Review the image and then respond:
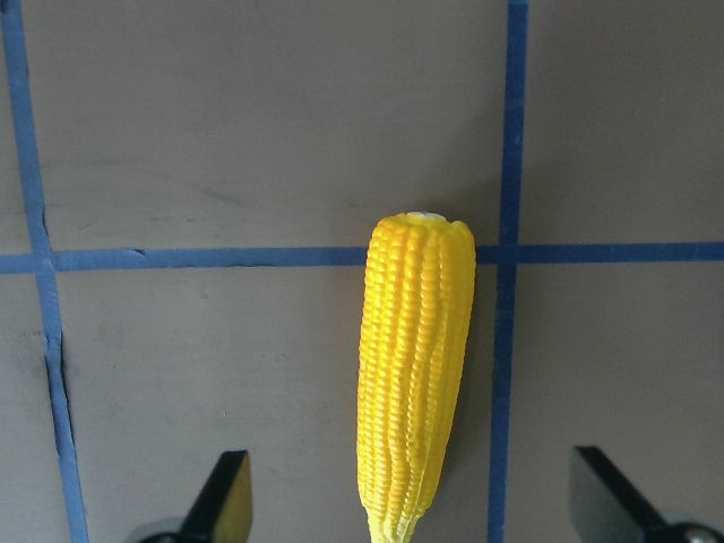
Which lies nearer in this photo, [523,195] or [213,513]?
[213,513]

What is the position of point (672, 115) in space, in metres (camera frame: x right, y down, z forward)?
(0.150, -0.076, 0.256)

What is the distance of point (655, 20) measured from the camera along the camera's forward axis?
0.812ft

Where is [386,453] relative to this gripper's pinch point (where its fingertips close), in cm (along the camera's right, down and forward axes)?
(-0.3, 2.7, 8.3)

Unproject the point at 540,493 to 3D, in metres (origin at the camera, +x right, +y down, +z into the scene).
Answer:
(0.098, 0.126, 0.295)

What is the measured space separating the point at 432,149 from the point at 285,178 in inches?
2.92

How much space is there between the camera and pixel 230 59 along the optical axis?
250 millimetres

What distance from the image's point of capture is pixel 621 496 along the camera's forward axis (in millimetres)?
117

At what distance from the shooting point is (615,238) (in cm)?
26.7

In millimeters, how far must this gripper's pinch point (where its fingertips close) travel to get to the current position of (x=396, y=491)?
99

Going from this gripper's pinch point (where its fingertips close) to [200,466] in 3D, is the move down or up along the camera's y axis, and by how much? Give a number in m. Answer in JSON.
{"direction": "down", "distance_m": 0.051}

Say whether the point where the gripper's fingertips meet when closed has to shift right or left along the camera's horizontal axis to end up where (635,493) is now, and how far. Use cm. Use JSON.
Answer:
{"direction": "right", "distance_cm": 4.9}

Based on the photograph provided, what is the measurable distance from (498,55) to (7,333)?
288mm

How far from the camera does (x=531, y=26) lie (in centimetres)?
24.8

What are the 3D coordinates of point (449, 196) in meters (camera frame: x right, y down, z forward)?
(0.042, -0.037, 0.263)

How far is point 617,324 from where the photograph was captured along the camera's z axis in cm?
27.6

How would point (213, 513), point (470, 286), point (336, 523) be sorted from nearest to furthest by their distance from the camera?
point (213, 513), point (470, 286), point (336, 523)

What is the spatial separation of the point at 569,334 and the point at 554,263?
4.0cm

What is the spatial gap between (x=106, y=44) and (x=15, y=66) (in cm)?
4.6

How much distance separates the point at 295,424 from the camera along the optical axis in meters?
0.286

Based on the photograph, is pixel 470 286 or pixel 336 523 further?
pixel 336 523

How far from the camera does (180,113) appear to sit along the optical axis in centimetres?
25.4

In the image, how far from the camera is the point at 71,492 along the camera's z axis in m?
0.293

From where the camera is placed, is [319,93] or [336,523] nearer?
[319,93]

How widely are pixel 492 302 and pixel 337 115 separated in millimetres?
124

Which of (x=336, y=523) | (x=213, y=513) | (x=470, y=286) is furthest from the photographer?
(x=336, y=523)

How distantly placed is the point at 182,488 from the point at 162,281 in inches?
4.68
